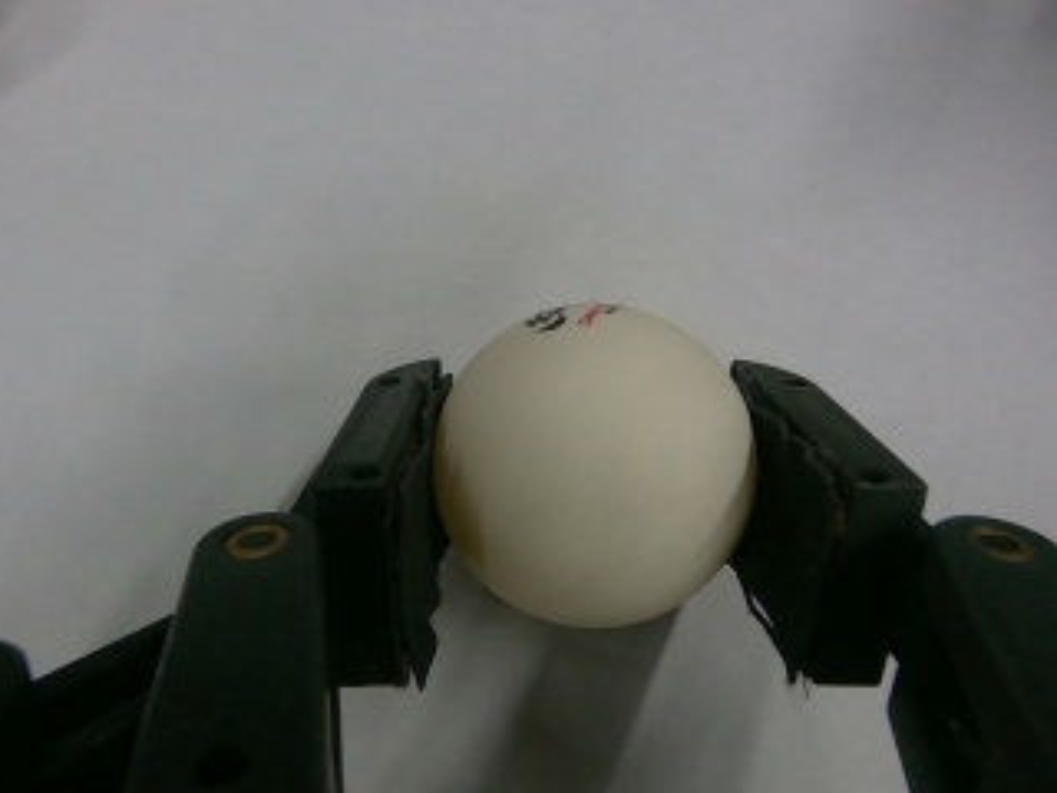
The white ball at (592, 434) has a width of 3cm.
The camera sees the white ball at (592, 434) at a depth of 7cm.
